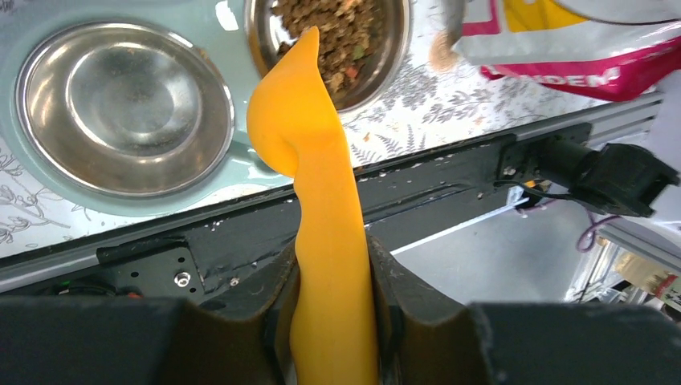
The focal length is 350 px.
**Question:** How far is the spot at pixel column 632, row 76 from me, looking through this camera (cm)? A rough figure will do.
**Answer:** 27

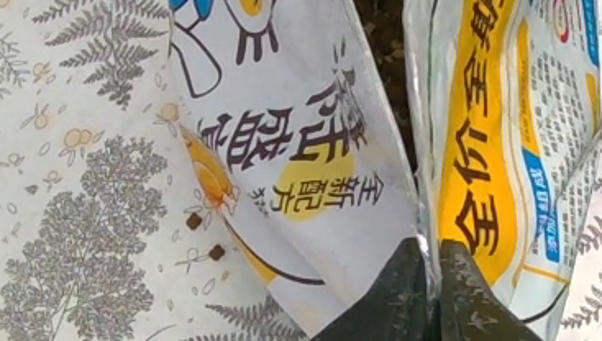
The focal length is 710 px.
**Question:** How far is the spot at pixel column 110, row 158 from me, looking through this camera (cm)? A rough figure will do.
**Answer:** 44

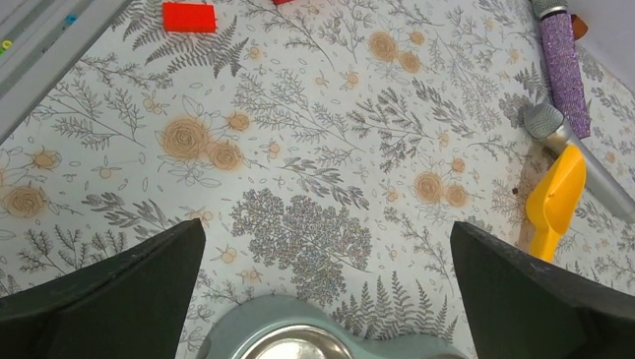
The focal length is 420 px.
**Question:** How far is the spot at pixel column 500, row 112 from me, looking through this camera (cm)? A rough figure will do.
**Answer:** 57

